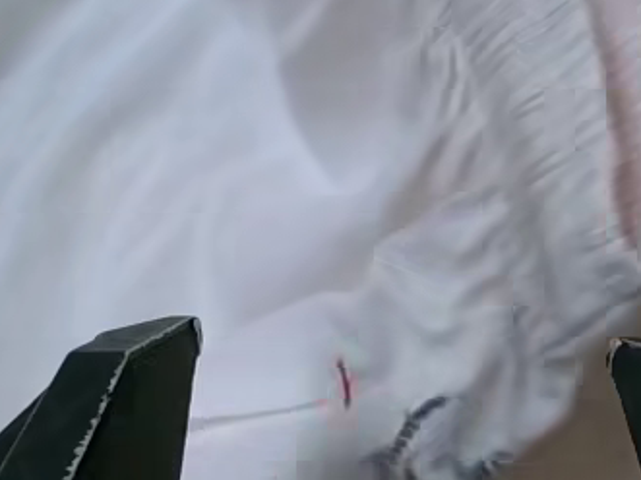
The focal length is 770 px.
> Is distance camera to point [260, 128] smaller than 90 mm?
No.
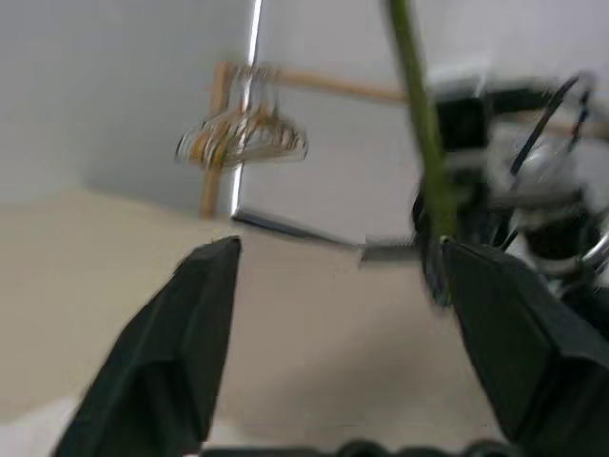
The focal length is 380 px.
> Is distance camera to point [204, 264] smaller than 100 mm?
Yes.
